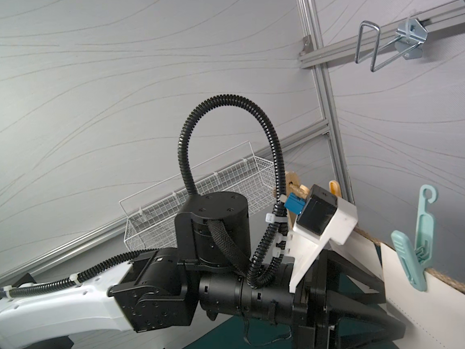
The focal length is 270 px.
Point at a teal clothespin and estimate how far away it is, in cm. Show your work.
Position in the image: (415, 259)
Edges: (391, 235), (433, 238)
Apparent size = sqrt((433 - 391)^2 + (238 - 235)^2) = 42 px
Physical size ≈ 3.1 cm
Depth = focal length * physical size / apparent size = 270 * 3.1 / 42 = 19.9 cm
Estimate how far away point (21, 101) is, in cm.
53.6
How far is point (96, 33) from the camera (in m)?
0.56
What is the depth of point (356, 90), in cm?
69.7
